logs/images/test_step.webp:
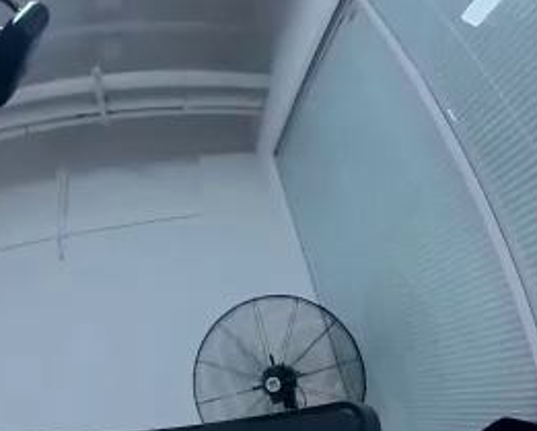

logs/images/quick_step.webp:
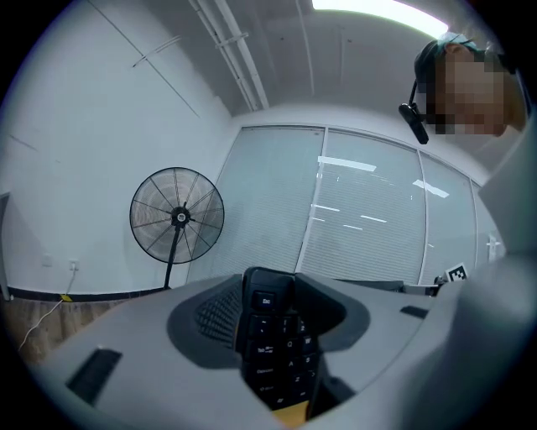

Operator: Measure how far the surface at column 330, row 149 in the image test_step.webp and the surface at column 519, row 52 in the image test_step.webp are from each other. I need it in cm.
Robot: Approximately 87 centimetres.
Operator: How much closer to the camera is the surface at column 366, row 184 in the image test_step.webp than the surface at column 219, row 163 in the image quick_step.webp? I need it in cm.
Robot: 26 centimetres.
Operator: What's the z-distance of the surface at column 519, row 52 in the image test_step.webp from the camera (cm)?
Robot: Approximately 55 centimetres.
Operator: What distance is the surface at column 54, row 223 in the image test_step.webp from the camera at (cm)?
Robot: Approximately 176 centimetres.
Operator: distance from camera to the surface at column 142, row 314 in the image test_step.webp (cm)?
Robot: Approximately 157 centimetres.
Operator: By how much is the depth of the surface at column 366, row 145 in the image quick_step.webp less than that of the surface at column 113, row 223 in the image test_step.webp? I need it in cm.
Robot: 84 centimetres.
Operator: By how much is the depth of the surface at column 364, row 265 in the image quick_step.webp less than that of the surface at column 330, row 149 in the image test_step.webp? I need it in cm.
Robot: 58 centimetres.
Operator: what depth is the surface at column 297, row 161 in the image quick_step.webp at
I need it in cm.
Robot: Approximately 115 centimetres.
